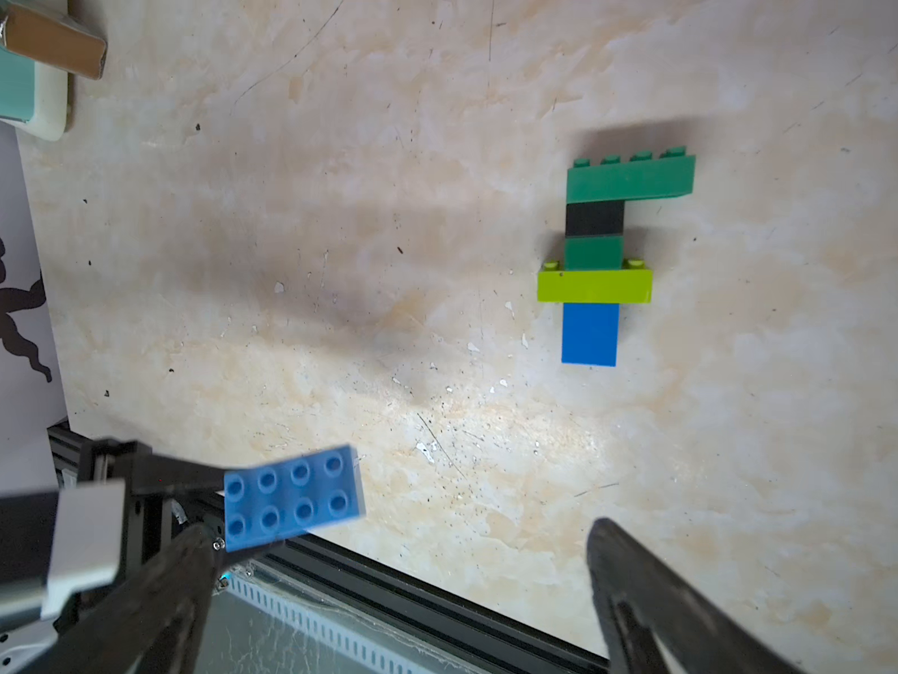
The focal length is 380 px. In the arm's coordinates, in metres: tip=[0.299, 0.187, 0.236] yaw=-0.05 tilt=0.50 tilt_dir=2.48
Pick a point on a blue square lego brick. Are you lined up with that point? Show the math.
Blue square lego brick: at (292, 496)
Spot straight below the gripper: (518, 347)
Gap right in the image: about -0.080 m
Gap up in the image: about -0.040 m
Image right, in the arm's axes = (cos(yaw), sin(yaw)) = (cos(-0.05), sin(-0.05)) = (0.999, -0.050)
Image up, in the arm's axes = (-sin(yaw), cos(yaw)) = (0.050, 0.999)
Move = gap right * image right + gap up * image up = -0.080 * (0.999, -0.050) + (-0.040) * (0.050, 0.999) = (-0.082, -0.036) m
Target = tip + move = (0.299, 0.187) + (-0.082, -0.036) = (0.217, 0.151) m
Distance to move = sqrt((-0.082)^2 + (-0.036)^2) = 0.090 m
Lined up (within 0.02 m)? 0.090 >= 0.02, so no
